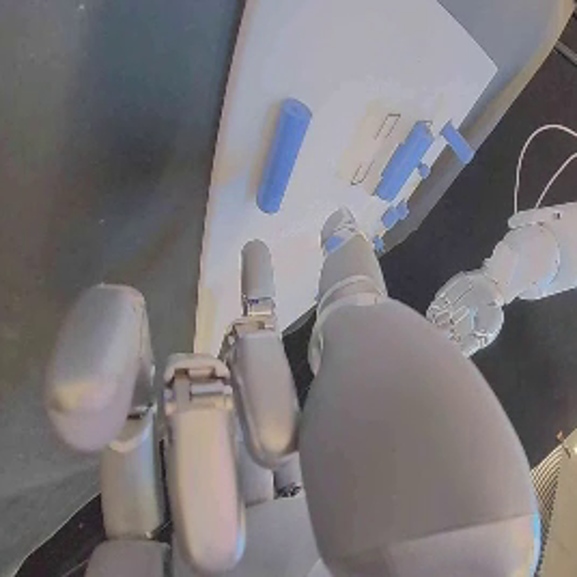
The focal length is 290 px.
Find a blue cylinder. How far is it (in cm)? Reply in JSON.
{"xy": [293, 119], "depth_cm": 11.0}
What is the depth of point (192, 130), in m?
0.096
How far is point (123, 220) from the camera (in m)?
0.098
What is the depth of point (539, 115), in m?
0.545
